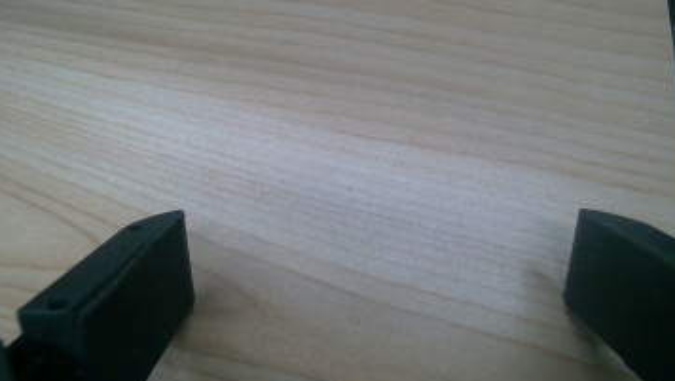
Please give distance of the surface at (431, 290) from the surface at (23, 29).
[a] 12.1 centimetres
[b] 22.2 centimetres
[b]

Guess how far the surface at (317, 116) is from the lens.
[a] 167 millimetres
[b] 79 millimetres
[a]

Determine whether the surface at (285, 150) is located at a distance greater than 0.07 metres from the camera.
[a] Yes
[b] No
[a]

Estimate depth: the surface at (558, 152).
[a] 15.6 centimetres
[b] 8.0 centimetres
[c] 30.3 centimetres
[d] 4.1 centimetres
[a]

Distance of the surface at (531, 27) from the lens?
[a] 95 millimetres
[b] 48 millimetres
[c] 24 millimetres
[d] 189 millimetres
[d]

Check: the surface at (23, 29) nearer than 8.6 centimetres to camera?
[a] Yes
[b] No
[b]

